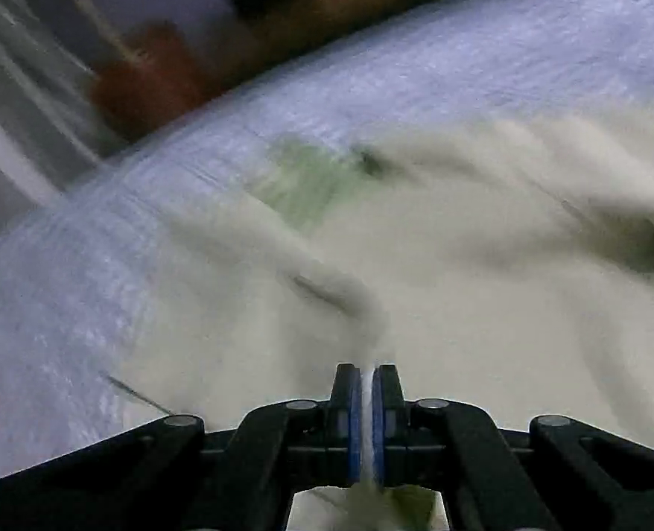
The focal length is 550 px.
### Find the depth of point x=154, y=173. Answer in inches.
20.2in.

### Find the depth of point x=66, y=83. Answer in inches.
46.2in.

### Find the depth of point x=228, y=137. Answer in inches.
18.6in.

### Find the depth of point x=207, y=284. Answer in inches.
14.1in.

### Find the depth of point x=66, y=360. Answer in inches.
16.1in.

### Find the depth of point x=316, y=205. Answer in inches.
13.6in.

